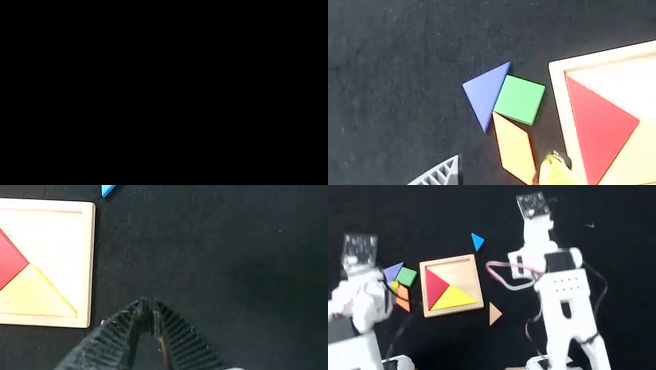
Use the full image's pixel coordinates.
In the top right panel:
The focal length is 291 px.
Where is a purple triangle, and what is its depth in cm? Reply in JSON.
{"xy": [487, 91], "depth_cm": 25.3}
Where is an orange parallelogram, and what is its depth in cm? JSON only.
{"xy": [514, 148], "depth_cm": 23.7}
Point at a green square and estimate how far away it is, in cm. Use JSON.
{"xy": [520, 99], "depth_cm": 24.5}
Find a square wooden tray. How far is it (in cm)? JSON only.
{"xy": [557, 91], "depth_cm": 24.5}
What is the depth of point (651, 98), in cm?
23.1
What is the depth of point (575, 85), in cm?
24.2
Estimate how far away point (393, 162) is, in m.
0.261
